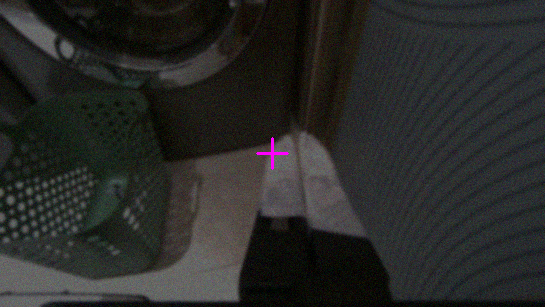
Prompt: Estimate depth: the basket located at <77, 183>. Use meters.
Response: 0.744 m

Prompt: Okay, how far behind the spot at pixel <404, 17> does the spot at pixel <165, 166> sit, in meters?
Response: 0.641 m

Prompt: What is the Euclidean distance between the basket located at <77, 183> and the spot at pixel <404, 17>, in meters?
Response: 0.847 m

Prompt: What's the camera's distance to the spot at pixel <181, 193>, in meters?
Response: 0.836 m

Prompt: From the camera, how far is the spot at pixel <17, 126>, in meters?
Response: 0.589 m

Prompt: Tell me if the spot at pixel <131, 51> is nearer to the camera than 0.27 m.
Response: no

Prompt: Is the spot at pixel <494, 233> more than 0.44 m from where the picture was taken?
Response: no

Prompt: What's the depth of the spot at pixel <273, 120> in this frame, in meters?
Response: 0.872 m

